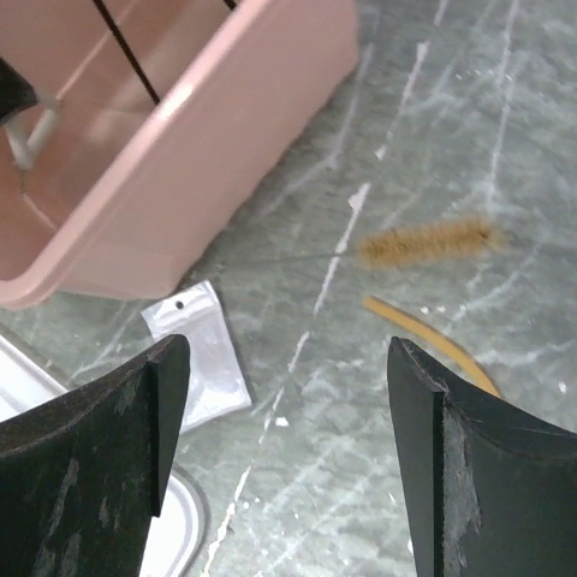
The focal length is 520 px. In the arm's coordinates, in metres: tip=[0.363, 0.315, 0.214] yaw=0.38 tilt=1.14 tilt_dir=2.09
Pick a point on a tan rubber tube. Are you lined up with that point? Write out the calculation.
Tan rubber tube: at (388, 311)
Spot straight below the gripper: (391, 389)
Error right in the picture: about 0.002 m
Error up in the picture: about 0.050 m
Picture right, in the arm's axes = (cos(yaw), sin(yaw)) = (cos(0.38), sin(0.38)) = (0.929, 0.371)
Picture up, in the arm's axes = (-sin(yaw), cos(yaw)) = (-0.371, 0.929)
Move = error right * picture right + error up * picture up = 0.002 * (0.929, 0.371) + 0.050 * (-0.371, 0.929) = (-0.017, 0.047) m
New position = tip + move = (0.363, 0.315) + (-0.017, 0.047) = (0.346, 0.362) m
Length of the move = sqrt((-0.017)^2 + 0.047^2) = 0.050 m
Lined up (within 0.02 m)? 0.050 >= 0.02, so no
